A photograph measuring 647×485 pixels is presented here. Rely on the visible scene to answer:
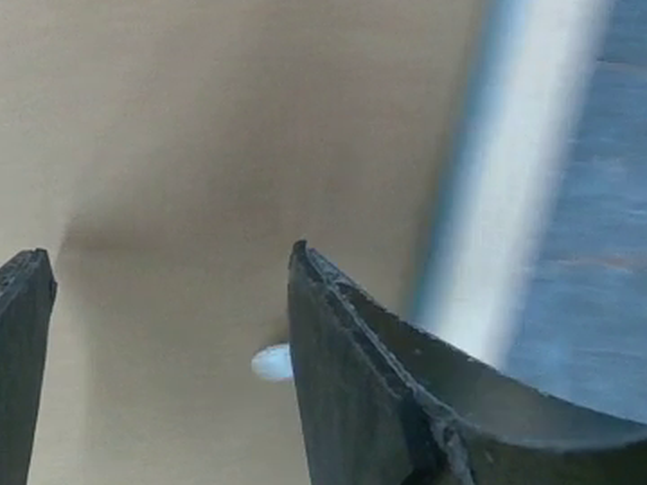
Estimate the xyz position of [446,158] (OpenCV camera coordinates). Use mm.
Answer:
(24, -17, 164)

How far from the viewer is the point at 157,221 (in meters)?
0.158

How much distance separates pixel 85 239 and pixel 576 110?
10.6cm

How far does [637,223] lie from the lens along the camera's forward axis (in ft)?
0.588

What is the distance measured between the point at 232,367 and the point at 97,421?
0.105 feet

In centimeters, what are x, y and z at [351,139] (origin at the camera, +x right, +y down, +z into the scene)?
(0.5, -2.1, 15.9)

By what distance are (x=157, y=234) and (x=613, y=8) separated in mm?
104

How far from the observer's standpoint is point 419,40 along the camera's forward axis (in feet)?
0.515

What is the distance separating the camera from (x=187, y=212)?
15.8cm

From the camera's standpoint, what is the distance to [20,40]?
14.6 centimetres

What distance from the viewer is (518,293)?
18.0 centimetres

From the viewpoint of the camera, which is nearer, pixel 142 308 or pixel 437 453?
pixel 437 453

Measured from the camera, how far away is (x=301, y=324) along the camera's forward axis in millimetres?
138

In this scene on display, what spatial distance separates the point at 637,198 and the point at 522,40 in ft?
0.141

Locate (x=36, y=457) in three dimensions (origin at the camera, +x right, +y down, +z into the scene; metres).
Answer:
(-0.064, 0.048, 0.168)

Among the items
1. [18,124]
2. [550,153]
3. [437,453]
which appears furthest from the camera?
[550,153]

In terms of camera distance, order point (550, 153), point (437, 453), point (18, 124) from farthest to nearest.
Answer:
1. point (550, 153)
2. point (18, 124)
3. point (437, 453)

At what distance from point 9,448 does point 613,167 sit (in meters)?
0.133

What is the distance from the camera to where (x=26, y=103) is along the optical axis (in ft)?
0.488

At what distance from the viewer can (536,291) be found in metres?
0.180

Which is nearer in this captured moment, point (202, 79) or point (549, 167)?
point (202, 79)

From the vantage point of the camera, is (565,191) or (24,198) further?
(565,191)
